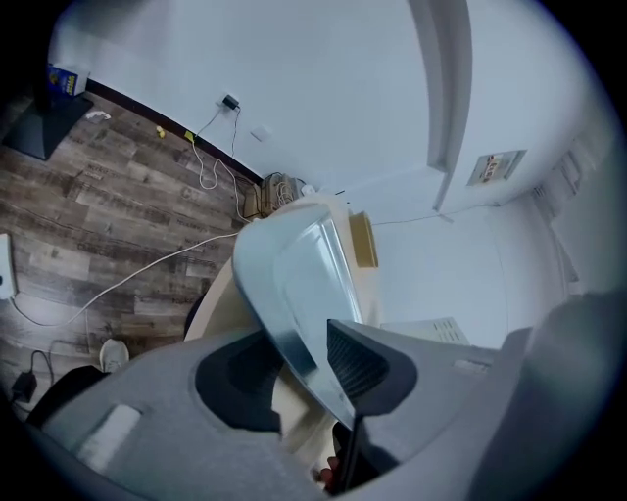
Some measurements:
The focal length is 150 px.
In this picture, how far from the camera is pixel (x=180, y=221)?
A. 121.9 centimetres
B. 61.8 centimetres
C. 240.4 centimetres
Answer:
B
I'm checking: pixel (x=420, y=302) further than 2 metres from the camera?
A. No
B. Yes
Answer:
A
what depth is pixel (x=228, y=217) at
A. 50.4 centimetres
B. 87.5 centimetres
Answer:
B
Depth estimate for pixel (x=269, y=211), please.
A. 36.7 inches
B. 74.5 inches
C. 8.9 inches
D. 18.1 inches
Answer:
A
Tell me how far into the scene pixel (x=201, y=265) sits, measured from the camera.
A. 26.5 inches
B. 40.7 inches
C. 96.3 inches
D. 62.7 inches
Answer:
A
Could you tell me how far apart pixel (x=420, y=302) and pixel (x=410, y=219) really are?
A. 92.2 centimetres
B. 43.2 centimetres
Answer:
A
